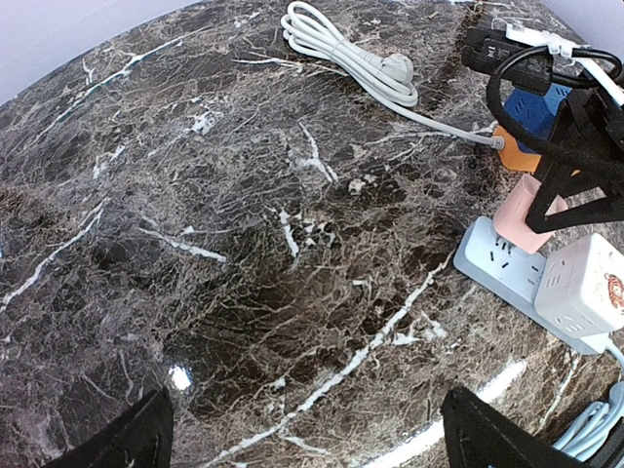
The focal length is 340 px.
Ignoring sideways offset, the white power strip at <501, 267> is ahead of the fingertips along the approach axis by 135 mm.
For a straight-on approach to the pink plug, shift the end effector 143 mm right and 9 mm up.
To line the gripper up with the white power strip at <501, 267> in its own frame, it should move 149 mm right and 28 mm down.
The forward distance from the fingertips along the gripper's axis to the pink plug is 129 mm.
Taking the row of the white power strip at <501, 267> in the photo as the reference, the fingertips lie below it.
